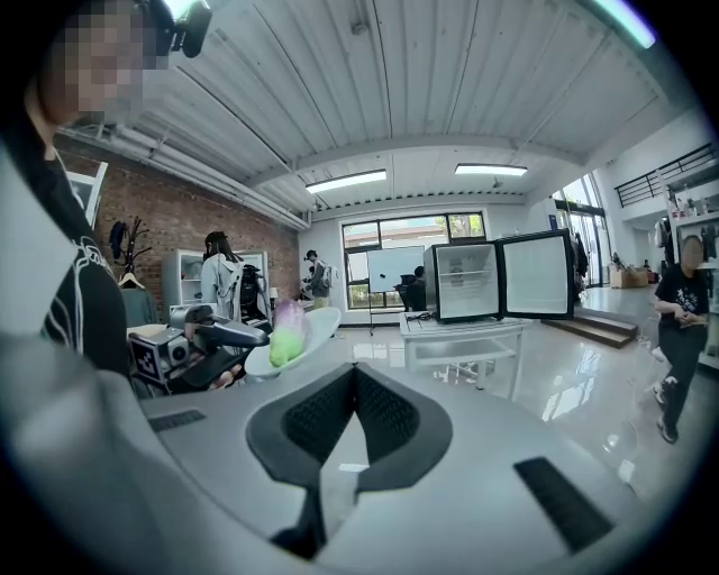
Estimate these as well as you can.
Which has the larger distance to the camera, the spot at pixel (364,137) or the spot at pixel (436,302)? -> spot at pixel (364,137)
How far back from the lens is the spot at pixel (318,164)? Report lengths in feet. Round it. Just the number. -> 7
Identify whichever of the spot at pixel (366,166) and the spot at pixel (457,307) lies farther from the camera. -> spot at pixel (366,166)
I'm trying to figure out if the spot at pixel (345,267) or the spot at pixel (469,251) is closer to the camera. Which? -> spot at pixel (469,251)
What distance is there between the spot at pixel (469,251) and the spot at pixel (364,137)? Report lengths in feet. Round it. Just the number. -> 6
